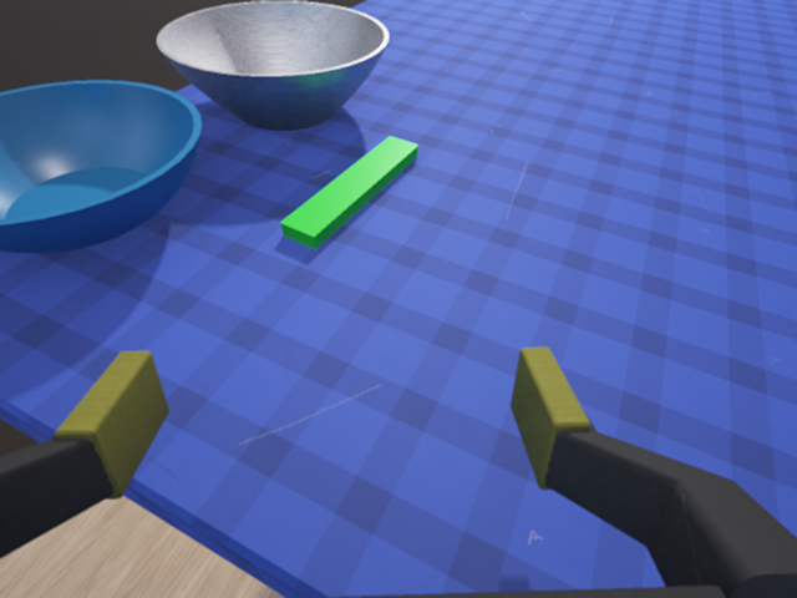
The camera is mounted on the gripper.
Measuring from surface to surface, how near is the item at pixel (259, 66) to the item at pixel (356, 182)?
~3.2 cm
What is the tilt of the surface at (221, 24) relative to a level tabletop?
~61 degrees
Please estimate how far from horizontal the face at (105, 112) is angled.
~59 degrees
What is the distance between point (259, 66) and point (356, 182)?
~14.1 cm
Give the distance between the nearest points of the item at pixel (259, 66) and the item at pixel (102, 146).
~1.4 cm
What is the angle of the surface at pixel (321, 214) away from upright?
~90 degrees
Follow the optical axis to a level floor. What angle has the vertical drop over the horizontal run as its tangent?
~46 degrees
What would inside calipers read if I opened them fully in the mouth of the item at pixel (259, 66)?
~11.8 cm
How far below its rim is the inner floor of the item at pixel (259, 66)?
~3.9 cm
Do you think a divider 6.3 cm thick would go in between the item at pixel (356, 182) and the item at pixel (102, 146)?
No
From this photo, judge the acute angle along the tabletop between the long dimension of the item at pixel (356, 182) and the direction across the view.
~60 degrees
